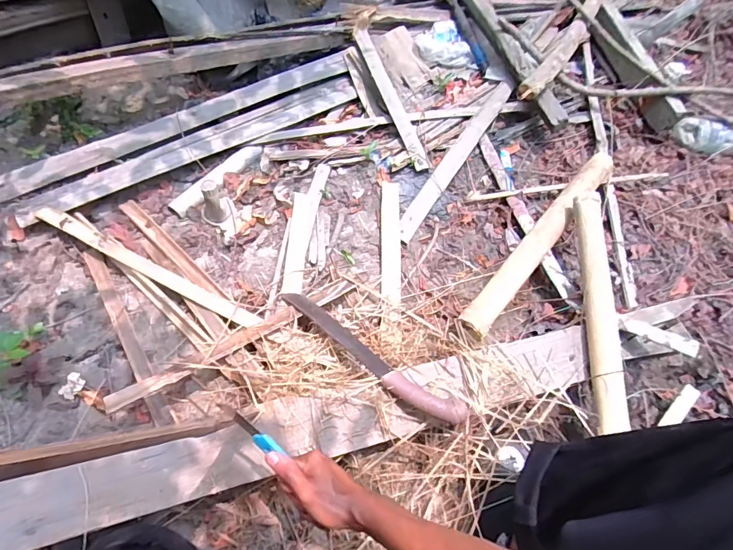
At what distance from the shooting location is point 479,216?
1.01 metres

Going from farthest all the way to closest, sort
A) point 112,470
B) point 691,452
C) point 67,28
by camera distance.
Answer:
point 67,28 → point 112,470 → point 691,452

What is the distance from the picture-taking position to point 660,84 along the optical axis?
3.919 feet

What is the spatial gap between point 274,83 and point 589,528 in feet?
3.78

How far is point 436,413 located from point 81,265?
0.80 metres

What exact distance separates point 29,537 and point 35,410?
29.9 cm

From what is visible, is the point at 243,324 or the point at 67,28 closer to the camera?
the point at 243,324

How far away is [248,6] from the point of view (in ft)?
4.32

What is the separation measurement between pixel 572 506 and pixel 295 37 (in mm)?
1201

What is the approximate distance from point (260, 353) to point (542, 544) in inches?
20.31

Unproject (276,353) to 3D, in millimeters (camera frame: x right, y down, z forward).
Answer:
(-161, 140, 767)

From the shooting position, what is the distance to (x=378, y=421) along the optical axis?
25.72 inches

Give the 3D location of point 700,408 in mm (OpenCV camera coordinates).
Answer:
(603, 240, 775)

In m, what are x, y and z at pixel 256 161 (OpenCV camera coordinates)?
(-0.278, -0.286, 1.086)

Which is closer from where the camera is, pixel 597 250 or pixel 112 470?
pixel 112 470

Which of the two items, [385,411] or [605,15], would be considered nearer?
[385,411]

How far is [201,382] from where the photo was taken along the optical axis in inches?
31.33

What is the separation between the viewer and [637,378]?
82.9cm

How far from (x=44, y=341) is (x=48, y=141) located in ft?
1.78

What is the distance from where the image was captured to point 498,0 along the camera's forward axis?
1584 mm

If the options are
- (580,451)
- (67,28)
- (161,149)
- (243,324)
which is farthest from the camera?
(67,28)

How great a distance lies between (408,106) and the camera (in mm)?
1173

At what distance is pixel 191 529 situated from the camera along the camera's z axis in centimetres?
67.8
